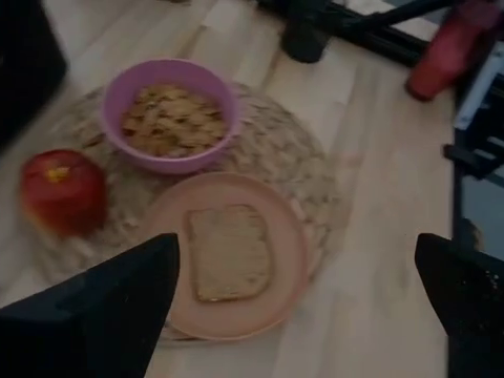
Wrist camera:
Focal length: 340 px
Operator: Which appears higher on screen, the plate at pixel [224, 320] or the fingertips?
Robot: The fingertips.
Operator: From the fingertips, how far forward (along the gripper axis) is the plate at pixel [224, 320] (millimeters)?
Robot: 181 millimeters.
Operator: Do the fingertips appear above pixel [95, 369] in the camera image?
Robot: Yes.
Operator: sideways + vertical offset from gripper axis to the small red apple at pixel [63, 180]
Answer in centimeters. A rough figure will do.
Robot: 20 centimeters to the left and 4 centimeters down.
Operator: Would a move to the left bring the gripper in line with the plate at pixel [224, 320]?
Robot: Yes.
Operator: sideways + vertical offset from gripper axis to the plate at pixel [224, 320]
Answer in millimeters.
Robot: 62 millimeters to the left and 184 millimeters down.
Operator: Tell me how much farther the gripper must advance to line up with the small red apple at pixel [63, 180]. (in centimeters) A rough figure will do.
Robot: 19 centimeters.
